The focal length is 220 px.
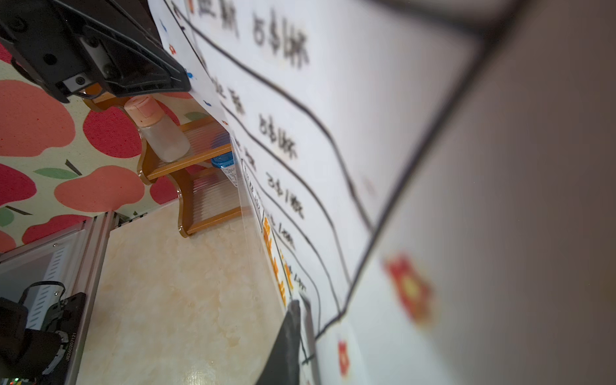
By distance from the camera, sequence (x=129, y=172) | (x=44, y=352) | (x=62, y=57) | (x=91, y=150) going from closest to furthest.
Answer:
(x=62, y=57) → (x=44, y=352) → (x=91, y=150) → (x=129, y=172)

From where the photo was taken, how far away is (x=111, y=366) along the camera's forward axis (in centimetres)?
39.0

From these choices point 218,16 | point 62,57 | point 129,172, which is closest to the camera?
point 218,16

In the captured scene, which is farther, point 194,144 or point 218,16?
point 194,144

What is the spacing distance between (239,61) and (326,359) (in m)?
0.096

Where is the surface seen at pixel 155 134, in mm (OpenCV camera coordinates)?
(-286, -102, 409)

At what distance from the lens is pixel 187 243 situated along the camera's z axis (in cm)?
51.5

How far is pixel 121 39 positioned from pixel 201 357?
1.413 feet

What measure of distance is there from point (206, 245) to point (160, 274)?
106 millimetres

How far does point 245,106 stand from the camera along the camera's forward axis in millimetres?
70

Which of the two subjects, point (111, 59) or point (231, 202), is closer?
point (111, 59)

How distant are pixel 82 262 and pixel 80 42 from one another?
2.043 ft

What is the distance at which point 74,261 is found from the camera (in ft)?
1.748

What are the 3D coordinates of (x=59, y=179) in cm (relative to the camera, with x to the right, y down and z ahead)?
(-58.7, -2.9, 51.8)

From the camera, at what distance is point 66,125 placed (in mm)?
455

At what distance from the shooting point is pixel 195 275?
46.4 cm

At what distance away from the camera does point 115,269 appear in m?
0.504

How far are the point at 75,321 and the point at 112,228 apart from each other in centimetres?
22.9

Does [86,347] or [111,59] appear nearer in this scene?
[111,59]

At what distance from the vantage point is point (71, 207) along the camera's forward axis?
57.3cm

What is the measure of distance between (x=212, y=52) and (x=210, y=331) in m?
0.448

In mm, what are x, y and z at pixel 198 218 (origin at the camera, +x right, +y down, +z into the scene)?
(-268, 59, 543)

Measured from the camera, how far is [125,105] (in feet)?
1.239
